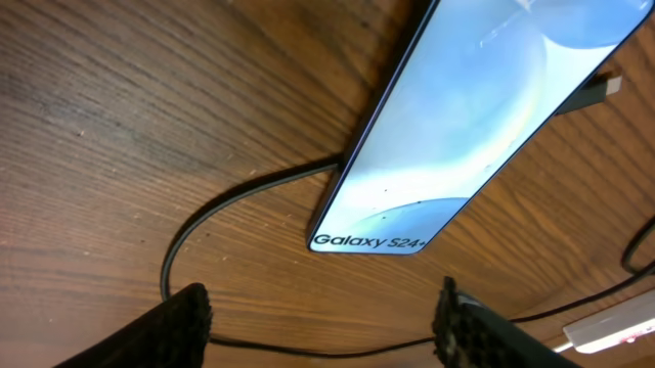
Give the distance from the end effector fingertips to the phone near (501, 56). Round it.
10 centimetres
